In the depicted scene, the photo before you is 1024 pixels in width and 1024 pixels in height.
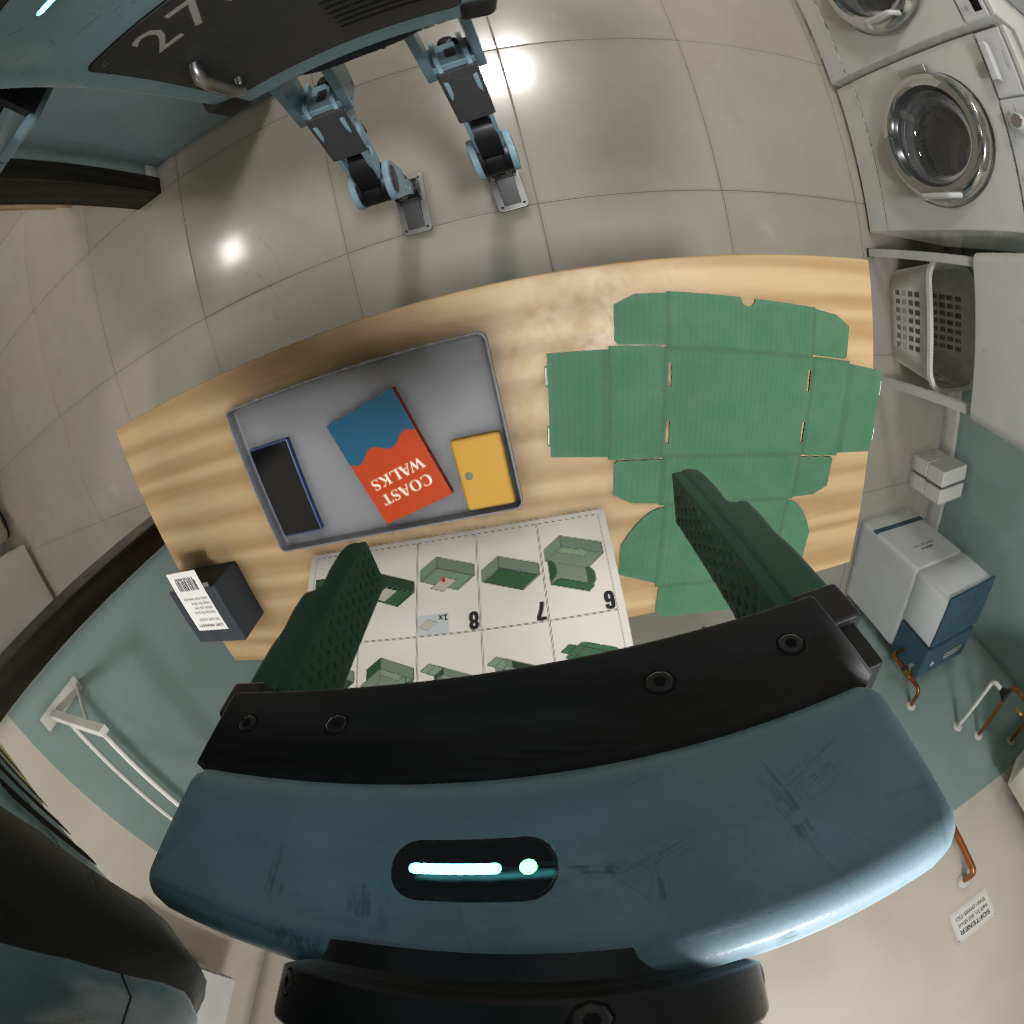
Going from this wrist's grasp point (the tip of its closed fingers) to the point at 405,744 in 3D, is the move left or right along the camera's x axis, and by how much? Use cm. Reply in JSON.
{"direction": "left", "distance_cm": 1.8}

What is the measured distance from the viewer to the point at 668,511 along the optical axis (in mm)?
561

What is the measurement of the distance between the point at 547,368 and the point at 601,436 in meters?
0.106

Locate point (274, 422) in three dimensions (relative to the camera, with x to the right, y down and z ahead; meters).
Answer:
(-0.311, -0.117, 0.506)

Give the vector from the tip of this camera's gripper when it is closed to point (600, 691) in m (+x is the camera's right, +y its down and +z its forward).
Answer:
(0.010, 0.018, -0.096)

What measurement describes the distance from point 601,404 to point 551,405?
0.060 m

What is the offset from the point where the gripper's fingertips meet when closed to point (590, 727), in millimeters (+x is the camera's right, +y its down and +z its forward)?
(8, 21, -101)

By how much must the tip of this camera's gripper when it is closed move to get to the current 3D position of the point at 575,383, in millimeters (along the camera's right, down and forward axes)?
(71, -156, 335)

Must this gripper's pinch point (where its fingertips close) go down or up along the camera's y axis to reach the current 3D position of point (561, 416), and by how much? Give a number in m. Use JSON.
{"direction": "up", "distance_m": 0.120}

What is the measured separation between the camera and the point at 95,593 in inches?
29.48

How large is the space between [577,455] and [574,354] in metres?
0.124

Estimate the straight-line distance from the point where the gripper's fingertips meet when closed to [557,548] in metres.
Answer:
0.391

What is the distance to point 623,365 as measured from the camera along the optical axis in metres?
0.476

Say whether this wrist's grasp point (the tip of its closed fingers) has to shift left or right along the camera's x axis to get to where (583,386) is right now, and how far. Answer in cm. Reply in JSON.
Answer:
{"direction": "right", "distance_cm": 8.1}

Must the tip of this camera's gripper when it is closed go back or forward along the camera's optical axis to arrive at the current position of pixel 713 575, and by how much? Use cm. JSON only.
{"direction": "back", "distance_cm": 3.9}

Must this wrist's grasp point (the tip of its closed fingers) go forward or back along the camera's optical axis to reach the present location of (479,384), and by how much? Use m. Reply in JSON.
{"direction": "forward", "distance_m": 0.336}

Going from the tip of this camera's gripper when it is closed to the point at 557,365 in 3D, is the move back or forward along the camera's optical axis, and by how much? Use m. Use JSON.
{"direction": "forward", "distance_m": 0.326}

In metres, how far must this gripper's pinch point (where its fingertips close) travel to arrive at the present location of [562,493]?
0.408

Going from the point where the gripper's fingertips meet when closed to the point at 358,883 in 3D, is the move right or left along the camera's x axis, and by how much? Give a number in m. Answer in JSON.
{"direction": "left", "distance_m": 0.020}

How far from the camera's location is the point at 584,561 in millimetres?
522
